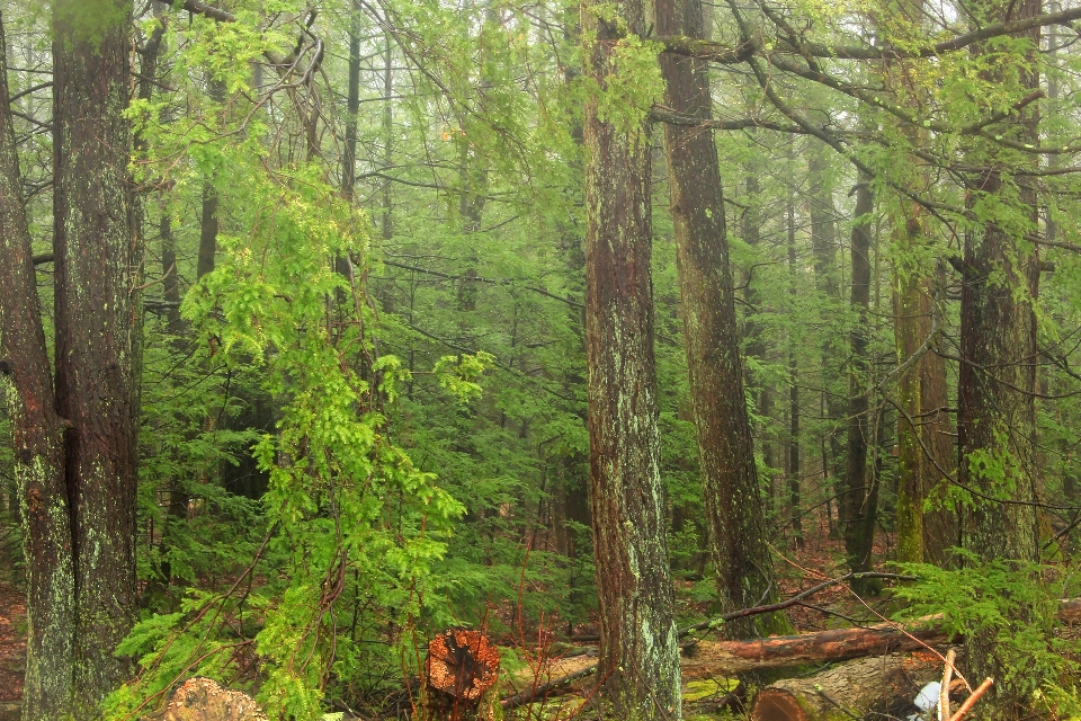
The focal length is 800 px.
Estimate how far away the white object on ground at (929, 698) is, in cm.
652.7
